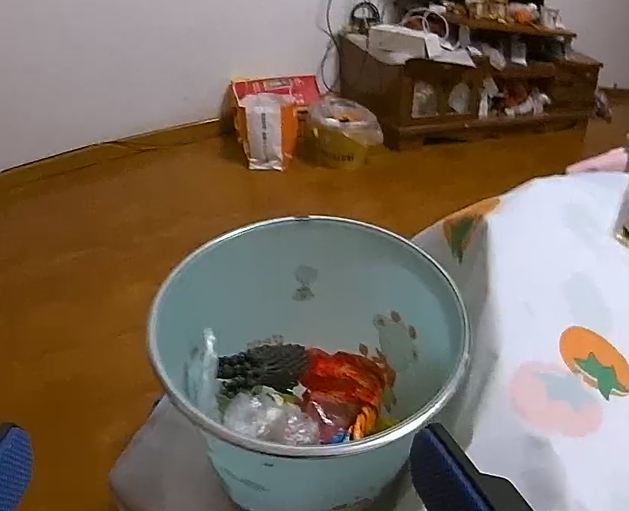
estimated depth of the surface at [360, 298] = 43.0 centimetres
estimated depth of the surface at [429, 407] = 25.4 centimetres
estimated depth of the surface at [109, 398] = 93.8 centimetres
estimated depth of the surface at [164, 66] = 175.5 centimetres
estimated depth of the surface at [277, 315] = 44.5 centimetres
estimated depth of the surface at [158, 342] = 29.5 centimetres
